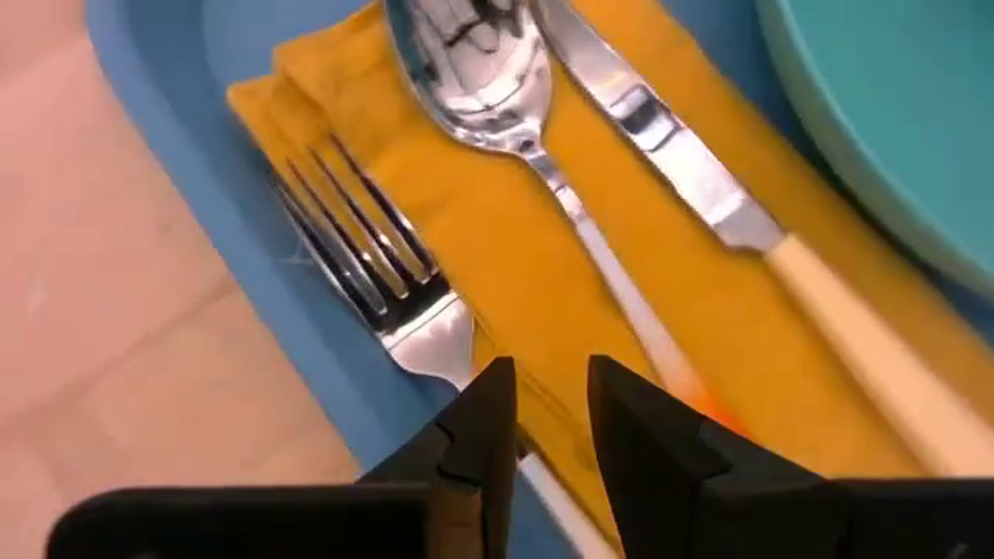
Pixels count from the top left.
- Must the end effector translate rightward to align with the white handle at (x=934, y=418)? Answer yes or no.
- yes
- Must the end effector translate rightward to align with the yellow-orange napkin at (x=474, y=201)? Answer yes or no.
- no
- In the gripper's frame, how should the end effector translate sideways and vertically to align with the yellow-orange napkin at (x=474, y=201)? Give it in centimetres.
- 1.8 centimetres to the left; 3.0 centimetres up
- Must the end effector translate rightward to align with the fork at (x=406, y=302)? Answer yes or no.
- no
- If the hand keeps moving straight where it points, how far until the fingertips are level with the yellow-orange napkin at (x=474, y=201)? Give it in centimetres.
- 4.1 centimetres
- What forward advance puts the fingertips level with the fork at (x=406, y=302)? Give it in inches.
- 1.1 inches
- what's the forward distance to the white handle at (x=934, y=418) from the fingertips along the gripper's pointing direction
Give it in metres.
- 0.018 metres
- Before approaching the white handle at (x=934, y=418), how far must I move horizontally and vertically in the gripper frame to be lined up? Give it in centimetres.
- 10.7 centimetres to the right; 2.4 centimetres down
